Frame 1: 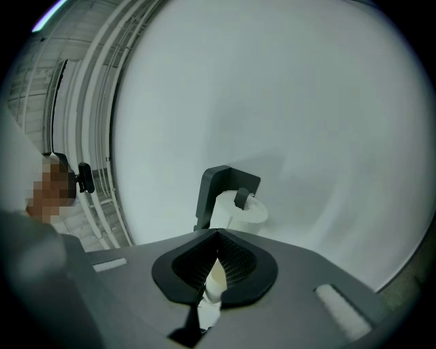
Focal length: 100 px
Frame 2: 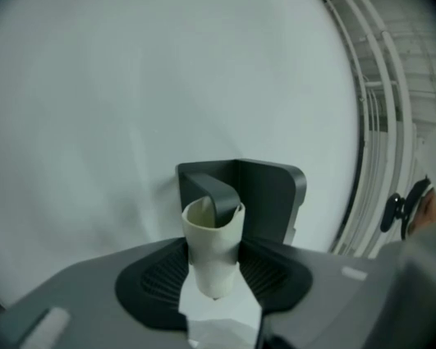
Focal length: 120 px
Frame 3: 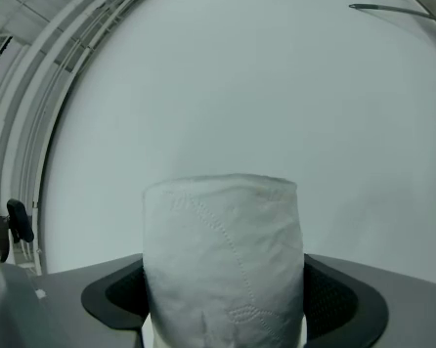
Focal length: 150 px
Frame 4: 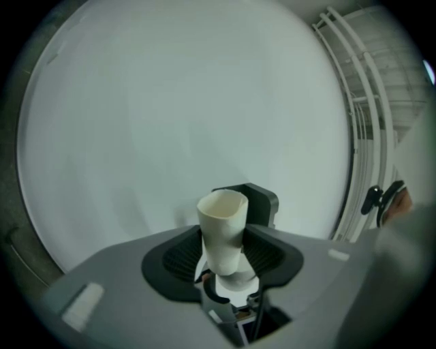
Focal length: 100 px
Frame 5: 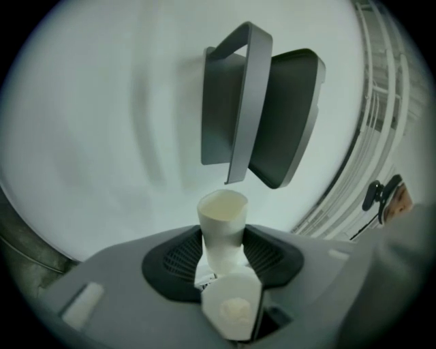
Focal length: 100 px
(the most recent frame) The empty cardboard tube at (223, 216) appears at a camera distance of 8.5 cm.
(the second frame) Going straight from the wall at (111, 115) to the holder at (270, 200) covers 17.9 cm.
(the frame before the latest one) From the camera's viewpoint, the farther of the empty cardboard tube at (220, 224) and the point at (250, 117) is the point at (250, 117).
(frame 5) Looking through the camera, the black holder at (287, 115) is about 9.1 cm away.
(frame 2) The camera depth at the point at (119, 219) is 11.1 cm.
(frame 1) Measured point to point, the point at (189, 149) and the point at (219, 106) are 12.4 cm apart.
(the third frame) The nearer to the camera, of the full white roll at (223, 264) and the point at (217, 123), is the full white roll at (223, 264).
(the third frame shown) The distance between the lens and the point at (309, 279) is 5.6 cm.
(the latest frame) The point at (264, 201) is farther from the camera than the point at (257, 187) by 3.7 cm.
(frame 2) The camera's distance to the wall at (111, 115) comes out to 9.2 cm.
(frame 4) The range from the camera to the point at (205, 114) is 19.0 cm.
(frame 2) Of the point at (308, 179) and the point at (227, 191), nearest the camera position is the point at (227, 191).
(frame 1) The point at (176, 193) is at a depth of 30.6 cm.
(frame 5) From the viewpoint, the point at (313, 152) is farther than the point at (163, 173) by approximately 6.1 cm.
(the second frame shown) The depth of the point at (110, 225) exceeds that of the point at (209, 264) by 2.9 cm.
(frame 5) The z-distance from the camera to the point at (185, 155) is 14.0 cm.
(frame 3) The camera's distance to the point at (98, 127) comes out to 34.4 cm.
